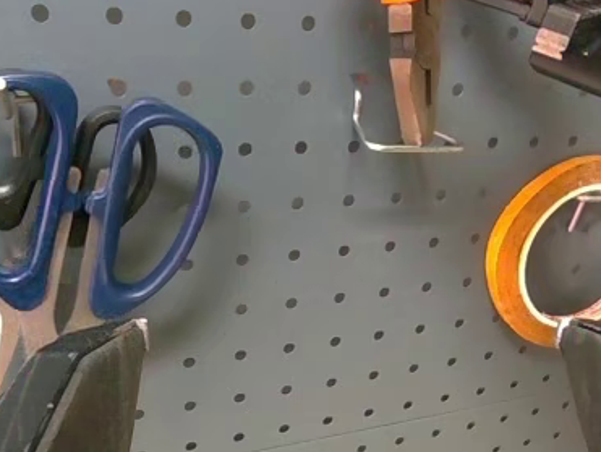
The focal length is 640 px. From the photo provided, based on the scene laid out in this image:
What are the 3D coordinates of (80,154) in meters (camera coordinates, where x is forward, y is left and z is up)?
(0.217, 0.073, 0.023)

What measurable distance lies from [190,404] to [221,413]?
0.057 feet

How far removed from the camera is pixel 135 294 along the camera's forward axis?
23.2 centimetres

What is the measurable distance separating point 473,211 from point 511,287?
1.80 inches

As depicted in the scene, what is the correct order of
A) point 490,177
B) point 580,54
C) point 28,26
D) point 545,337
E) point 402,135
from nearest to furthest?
point 580,54 < point 28,26 < point 402,135 < point 490,177 < point 545,337

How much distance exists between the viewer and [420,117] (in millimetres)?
259

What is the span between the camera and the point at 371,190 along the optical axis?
289 millimetres

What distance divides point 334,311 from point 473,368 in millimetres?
102

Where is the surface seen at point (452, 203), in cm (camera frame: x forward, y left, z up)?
(30.7, -7.2, 1.0)

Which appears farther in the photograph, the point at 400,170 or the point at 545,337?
the point at 545,337

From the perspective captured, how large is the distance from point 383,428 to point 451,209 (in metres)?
0.129

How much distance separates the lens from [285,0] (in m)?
0.247

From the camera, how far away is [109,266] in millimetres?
222

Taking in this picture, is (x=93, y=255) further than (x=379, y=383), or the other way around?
(x=379, y=383)

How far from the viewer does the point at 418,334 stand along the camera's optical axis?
1.086 ft

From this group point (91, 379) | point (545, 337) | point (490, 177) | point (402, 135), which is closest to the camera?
point (91, 379)

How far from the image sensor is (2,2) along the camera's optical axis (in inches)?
8.47

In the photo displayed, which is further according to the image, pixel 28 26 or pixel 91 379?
pixel 28 26

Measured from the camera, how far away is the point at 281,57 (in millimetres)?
253

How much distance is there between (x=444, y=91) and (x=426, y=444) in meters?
0.203

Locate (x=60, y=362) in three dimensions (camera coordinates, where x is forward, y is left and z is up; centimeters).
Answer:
(8.0, 3.0, -1.7)

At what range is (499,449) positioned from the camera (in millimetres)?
391

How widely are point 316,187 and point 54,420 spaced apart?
214mm
